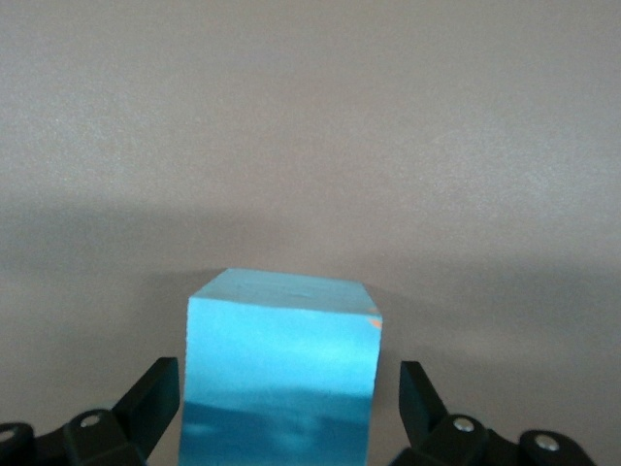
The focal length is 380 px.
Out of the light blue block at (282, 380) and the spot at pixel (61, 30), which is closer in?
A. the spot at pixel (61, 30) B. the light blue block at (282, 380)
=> B
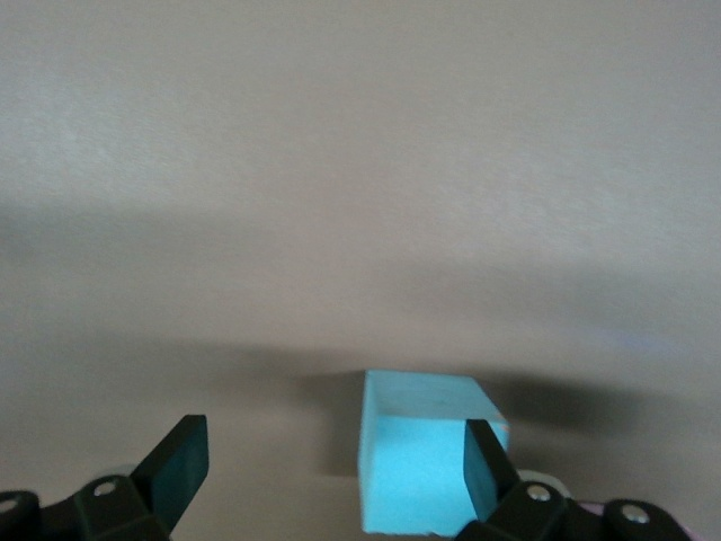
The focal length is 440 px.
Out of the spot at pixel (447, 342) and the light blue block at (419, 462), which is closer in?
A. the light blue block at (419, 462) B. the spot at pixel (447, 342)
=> A
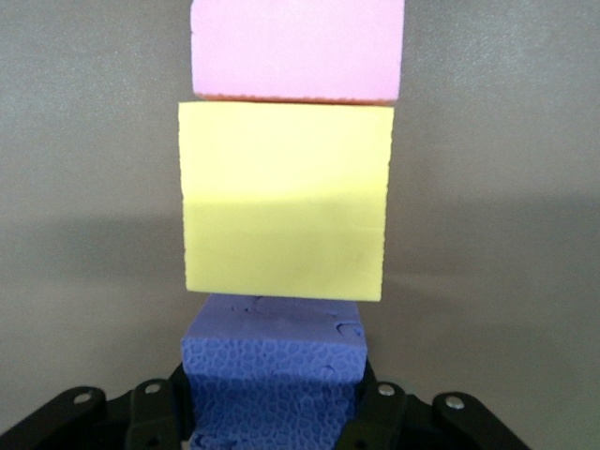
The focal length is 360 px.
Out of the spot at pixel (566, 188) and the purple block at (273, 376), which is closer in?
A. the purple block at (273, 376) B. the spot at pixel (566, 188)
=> A
